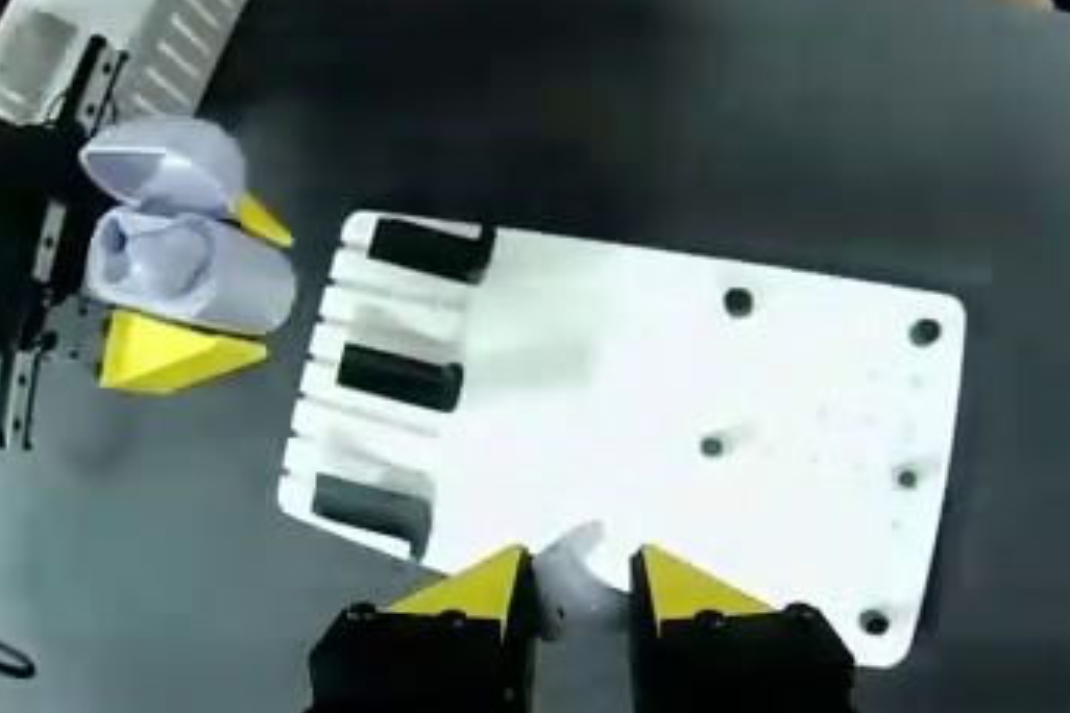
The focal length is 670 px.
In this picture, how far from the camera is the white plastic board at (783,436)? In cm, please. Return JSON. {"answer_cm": 25.9}
